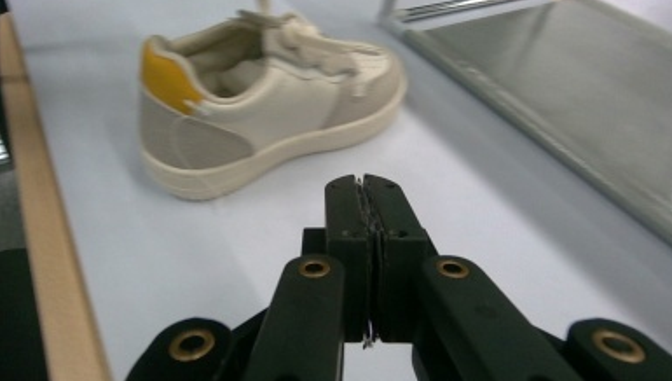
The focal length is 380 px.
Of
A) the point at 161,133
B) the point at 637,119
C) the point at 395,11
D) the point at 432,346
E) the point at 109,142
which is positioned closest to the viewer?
the point at 432,346

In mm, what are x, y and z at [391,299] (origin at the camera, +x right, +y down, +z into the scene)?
(11, 22, 76)

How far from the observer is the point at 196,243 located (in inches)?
7.01

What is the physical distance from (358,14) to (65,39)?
0.239m

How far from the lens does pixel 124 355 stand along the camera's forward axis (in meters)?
0.144

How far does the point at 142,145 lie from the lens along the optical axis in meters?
0.175

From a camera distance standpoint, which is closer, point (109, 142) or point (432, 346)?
point (432, 346)

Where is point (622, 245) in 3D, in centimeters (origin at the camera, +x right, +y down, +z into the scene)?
(15.4, 2.9, 20.6)

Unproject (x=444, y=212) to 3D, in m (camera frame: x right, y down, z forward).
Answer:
(0.059, 0.012, 0.207)

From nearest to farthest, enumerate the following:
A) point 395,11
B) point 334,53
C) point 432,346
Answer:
point 432,346 → point 334,53 → point 395,11

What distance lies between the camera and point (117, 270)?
0.543ft

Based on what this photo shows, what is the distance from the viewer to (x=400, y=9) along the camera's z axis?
34.7cm

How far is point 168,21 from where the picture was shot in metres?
0.304

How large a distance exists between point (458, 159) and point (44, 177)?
23.4 cm

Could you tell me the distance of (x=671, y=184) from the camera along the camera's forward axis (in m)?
0.240

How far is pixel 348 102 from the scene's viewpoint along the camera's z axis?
203 millimetres

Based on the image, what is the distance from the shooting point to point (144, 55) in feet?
0.492

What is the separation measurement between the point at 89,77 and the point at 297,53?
16.6 centimetres

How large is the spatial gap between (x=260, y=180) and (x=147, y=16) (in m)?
0.205

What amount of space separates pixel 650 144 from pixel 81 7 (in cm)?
44.6

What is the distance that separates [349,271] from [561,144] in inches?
9.05

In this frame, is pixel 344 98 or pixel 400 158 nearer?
pixel 344 98

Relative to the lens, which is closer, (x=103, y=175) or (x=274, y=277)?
(x=274, y=277)
